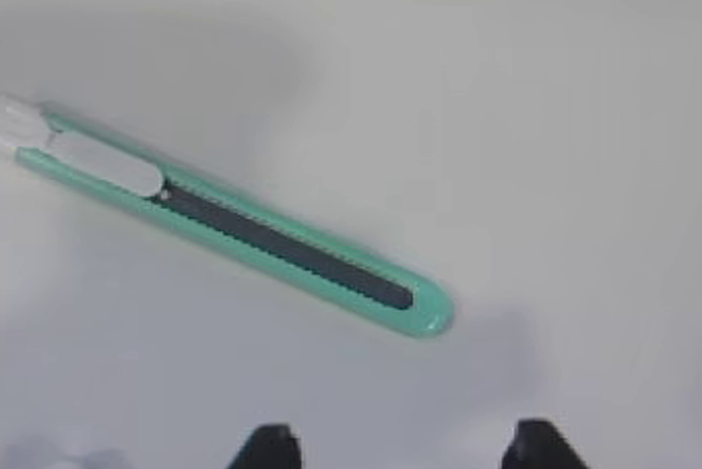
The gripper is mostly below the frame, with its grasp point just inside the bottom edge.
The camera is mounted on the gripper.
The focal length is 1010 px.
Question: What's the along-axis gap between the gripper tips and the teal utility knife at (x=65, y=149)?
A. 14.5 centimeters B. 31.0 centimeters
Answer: A

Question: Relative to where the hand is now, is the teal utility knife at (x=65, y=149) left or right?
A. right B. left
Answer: B

